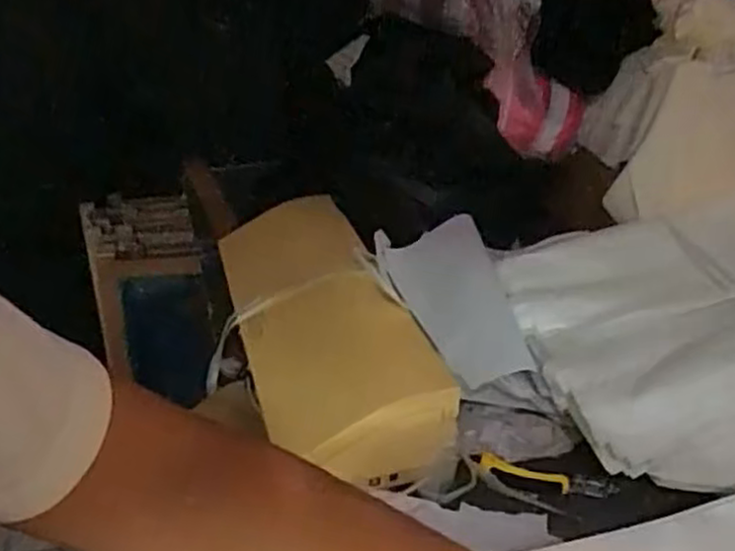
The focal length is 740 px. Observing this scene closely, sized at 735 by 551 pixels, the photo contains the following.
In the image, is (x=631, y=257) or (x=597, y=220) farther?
(x=597, y=220)

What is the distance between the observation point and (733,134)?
3.267 feet

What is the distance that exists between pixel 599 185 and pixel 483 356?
13.98 inches

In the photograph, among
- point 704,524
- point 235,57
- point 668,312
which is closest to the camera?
point 704,524

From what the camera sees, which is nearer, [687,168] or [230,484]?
[230,484]

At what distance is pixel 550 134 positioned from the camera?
1.037m

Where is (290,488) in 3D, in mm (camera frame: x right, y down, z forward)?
(-39, 109, 378)

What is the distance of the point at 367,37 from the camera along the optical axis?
42.40 inches

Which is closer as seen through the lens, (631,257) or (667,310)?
(667,310)

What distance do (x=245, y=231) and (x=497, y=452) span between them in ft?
1.845

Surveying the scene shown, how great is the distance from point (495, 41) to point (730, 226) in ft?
1.243

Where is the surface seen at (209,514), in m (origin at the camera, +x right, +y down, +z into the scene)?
(-0.078, 0.118, 0.364)

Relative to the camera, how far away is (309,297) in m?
0.989

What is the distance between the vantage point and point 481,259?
958mm

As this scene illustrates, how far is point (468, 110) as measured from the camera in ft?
3.406

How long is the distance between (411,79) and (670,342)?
0.543 meters

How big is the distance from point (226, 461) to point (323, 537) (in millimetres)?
62

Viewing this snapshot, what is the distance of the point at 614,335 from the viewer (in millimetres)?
836

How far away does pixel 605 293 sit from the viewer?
35.09 inches

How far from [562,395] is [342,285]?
31.1 centimetres

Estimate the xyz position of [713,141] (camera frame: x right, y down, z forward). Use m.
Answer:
(0.476, -0.184, 1.005)

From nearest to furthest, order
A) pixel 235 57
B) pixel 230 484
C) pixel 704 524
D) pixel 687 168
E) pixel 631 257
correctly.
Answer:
pixel 230 484, pixel 704 524, pixel 631 257, pixel 687 168, pixel 235 57

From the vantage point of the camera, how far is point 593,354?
817 mm
